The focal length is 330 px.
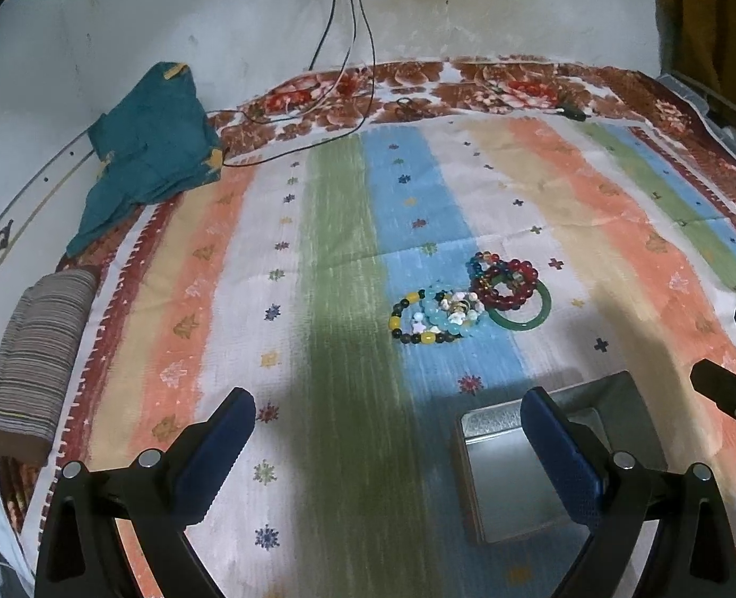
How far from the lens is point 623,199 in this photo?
0.39 metres

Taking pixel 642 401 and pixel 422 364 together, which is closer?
pixel 642 401

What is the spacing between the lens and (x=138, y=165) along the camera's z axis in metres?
0.60

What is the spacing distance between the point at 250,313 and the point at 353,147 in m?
0.41

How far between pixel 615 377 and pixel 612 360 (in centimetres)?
8.3

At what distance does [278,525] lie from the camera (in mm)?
208

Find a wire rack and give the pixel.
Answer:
(728,126)

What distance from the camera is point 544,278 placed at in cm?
32.5

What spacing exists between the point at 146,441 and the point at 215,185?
513 millimetres

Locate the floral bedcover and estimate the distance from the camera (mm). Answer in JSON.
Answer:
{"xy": [489, 89], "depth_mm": 691}

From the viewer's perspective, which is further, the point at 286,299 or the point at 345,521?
the point at 286,299

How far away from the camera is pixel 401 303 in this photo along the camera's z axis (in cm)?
33.7

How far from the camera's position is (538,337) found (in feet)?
0.94

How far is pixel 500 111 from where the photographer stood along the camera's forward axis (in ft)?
2.10

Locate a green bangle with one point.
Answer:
(522,313)

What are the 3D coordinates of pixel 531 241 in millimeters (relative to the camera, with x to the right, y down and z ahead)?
(201, -72, 361)

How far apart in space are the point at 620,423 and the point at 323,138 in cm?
70.4

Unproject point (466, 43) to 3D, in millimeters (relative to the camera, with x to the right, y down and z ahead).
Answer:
(282, -773, 726)

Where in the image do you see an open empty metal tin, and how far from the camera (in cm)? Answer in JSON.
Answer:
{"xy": [510, 474], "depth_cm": 20.7}

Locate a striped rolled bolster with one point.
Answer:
(33, 354)

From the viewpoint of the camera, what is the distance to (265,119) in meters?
0.75

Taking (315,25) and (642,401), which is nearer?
(642,401)

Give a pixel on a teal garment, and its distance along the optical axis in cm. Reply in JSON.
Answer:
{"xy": [152, 147], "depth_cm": 61.2}
